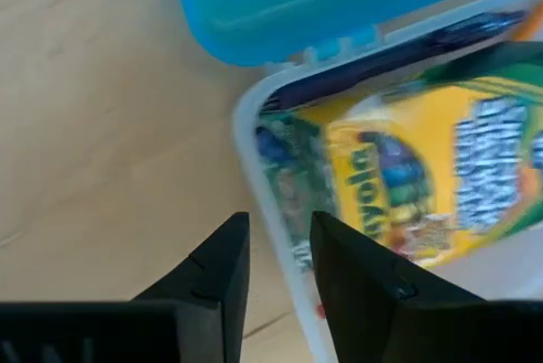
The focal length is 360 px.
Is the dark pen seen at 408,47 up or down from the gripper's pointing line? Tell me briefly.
You'd move up.

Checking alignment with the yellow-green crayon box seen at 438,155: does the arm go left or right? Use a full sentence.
Compared with the jaws, the yellow-green crayon box seen at 438,155 is off to the right.

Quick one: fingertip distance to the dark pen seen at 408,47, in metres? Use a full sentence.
From the end effector fingertips to the dark pen seen at 408,47 it is 0.094 m.

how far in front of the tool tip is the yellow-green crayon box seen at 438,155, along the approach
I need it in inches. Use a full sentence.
The yellow-green crayon box seen at 438,155 lies ahead of the gripper tips, along the gripper axis, by 0.7 in.

